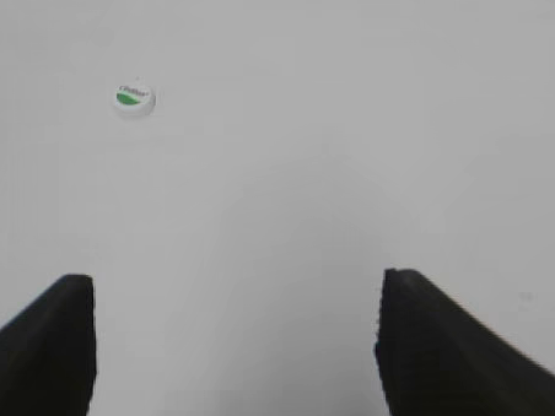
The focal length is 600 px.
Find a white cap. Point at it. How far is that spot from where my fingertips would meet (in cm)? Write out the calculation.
Where the fingertips would meet: at (240, 317), depth ≈ 12.1 cm
White cap: at (135, 100), depth ≈ 45.5 cm
Forward = object depth - fingertip depth = 45.5 - 12.1 = 33.4 cm
Right of the fingertips ≈ -8.2 cm
Down from the fingertips ≈ -9.4 cm
Total distance = sqrt(forward^2 + right^2 + down^2) = sqrt(33.4^2 + (-8.2)^2 + (-9.4)^2) = 35.7 cm
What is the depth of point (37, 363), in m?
0.089
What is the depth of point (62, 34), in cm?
50.8
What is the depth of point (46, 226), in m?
0.397
